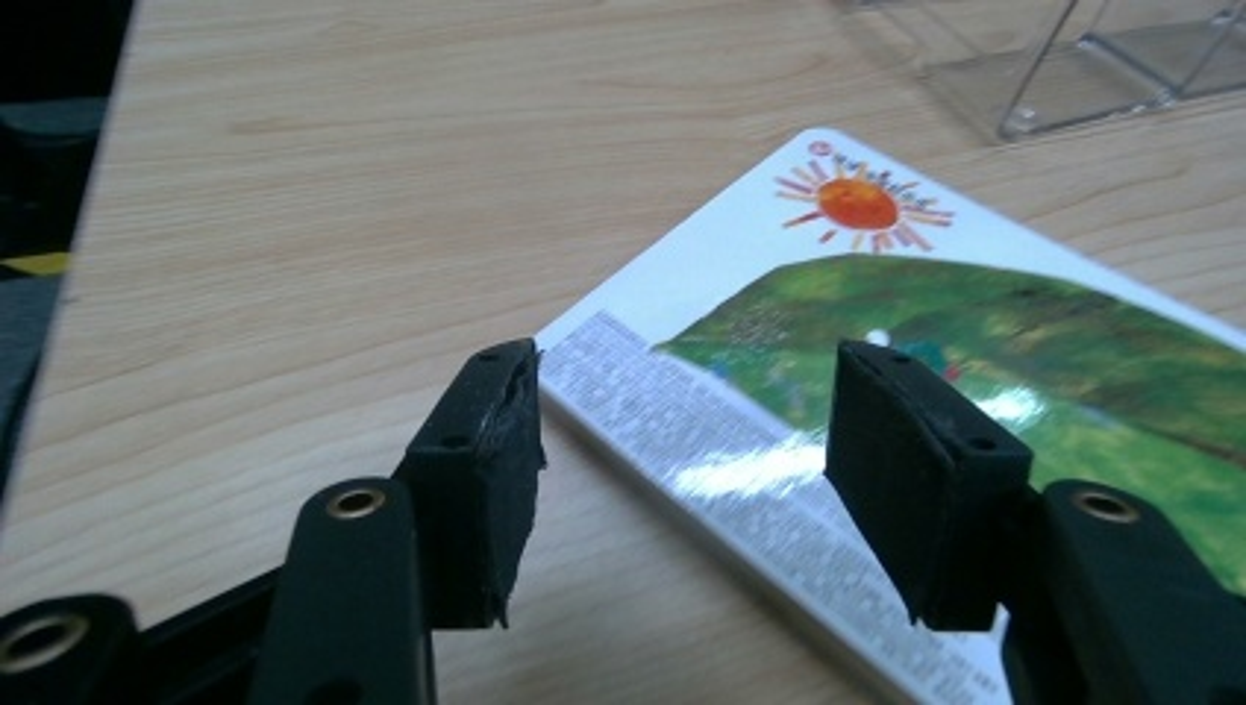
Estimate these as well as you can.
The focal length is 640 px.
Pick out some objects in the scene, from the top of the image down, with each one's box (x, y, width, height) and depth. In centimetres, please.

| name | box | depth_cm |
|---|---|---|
| clear acrylic container | [867, 0, 379, 141] | 25.0 |
| white green picture book | [538, 129, 708, 573] | 14.7 |

